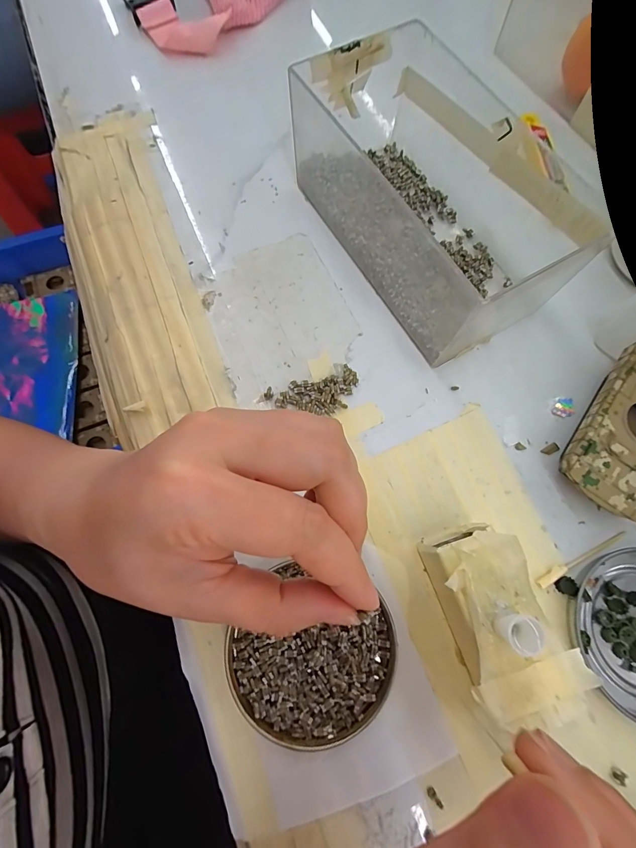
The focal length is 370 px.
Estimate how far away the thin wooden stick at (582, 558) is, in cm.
19.7
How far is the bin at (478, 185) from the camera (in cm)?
22.7
